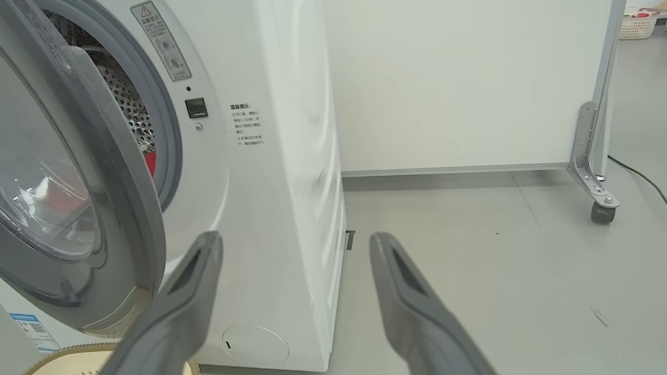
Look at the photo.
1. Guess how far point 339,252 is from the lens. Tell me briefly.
Point 339,252 appears at a camera distance of 755 mm.
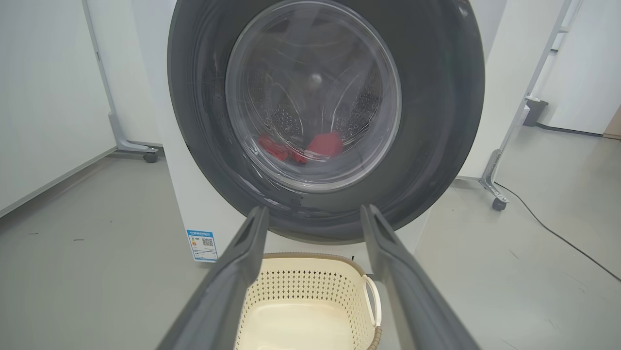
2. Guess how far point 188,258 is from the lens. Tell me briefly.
Point 188,258 appears at a camera distance of 646 mm.
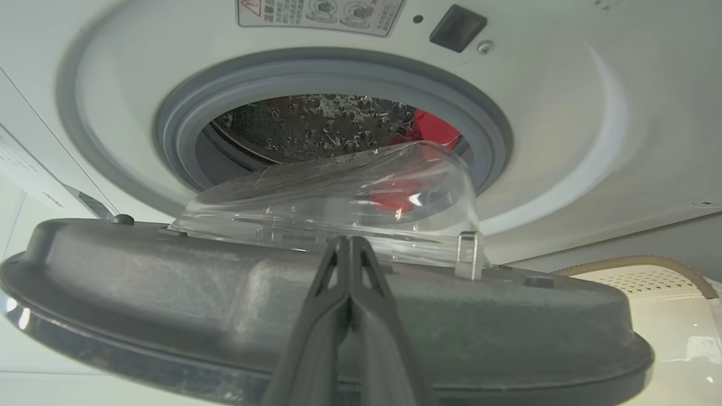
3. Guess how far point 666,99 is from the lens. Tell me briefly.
Point 666,99 appears at a camera distance of 179 mm.
